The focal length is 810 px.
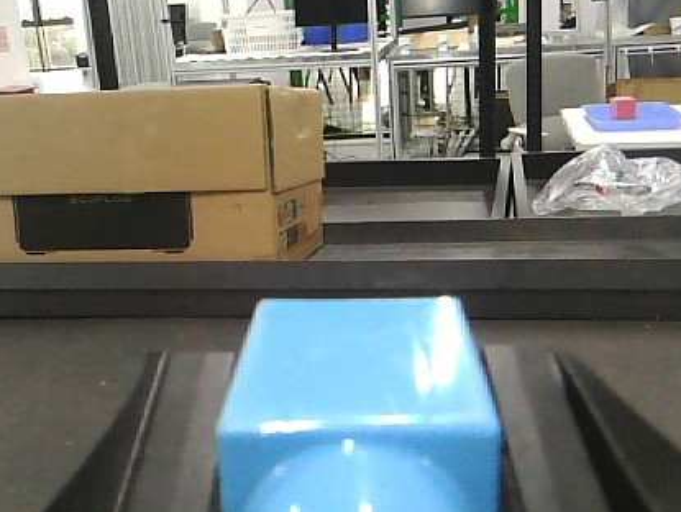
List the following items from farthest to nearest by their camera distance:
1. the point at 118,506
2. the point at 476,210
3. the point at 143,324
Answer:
1. the point at 476,210
2. the point at 143,324
3. the point at 118,506

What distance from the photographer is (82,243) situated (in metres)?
1.044

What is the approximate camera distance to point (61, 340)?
99.6 cm

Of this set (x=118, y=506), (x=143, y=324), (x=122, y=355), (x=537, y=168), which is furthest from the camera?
(x=537, y=168)

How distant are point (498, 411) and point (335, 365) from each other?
20mm

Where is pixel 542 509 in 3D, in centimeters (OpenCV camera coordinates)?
(2.1, 2.6, 8.5)

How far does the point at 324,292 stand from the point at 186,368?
2.774 feet

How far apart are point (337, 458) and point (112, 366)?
34.46 inches

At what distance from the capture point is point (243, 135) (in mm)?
966

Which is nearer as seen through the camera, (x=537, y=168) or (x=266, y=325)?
(x=266, y=325)

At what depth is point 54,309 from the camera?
41.76 inches

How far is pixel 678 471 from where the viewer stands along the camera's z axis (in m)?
0.085

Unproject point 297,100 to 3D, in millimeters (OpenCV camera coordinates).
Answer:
(-56, -202, 1045)

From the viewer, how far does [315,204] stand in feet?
3.814

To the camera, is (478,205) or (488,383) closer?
(488,383)

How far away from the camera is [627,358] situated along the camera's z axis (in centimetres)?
83.3

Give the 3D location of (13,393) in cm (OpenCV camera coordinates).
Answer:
(-34.3, 14.3, 87.7)

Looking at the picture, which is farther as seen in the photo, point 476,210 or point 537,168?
point 537,168

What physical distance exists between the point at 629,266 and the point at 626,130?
1213 millimetres

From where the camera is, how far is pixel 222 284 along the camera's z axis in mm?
999

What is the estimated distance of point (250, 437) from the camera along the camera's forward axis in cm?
8.7

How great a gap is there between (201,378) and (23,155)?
3.292ft
